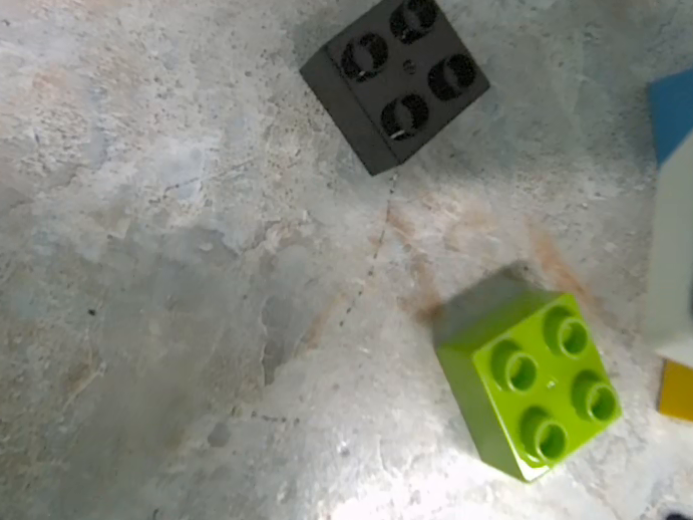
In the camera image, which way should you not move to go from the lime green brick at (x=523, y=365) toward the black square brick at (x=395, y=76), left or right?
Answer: Right
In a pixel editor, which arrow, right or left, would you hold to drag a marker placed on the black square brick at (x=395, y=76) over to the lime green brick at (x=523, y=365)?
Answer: Right
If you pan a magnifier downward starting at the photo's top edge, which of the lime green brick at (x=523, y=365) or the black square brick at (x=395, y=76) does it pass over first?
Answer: The black square brick
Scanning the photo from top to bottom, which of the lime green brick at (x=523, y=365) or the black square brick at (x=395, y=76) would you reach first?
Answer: The black square brick
